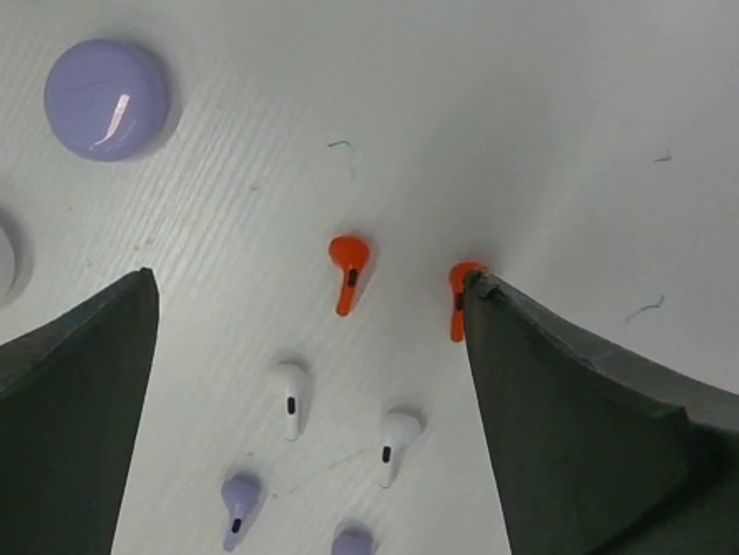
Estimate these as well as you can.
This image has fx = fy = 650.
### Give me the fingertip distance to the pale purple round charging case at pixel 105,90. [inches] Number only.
5.7

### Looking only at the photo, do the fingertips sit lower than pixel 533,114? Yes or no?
Yes

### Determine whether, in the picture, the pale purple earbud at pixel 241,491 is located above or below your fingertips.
Below

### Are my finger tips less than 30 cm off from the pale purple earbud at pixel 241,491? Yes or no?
Yes

